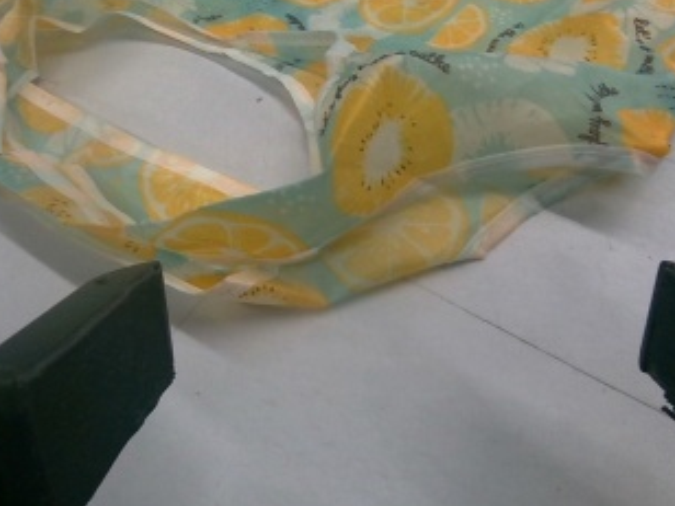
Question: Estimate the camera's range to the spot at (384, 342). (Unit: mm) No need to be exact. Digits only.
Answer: 146

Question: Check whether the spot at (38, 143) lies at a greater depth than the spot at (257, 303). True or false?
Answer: true

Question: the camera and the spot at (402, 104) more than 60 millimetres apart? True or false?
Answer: true

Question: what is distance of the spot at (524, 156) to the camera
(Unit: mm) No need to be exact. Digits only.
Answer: 150

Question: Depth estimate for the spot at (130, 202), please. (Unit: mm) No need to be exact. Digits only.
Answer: 187

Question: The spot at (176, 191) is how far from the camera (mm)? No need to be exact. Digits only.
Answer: 186

